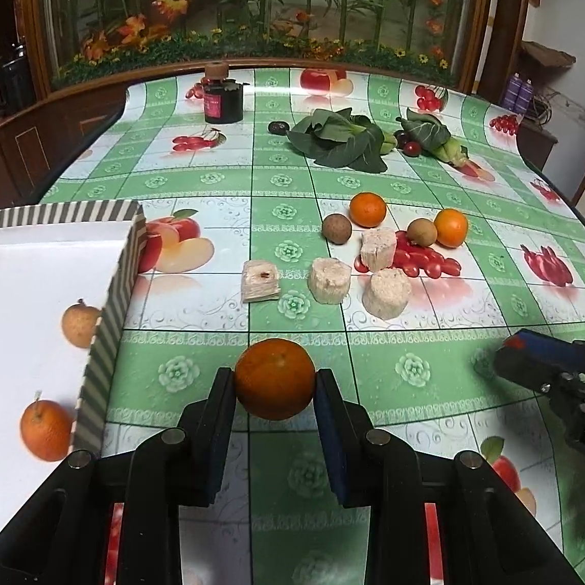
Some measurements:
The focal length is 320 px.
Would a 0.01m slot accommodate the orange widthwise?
no

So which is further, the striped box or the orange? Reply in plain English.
Of the two, the striped box and the orange, the farther is the striped box.

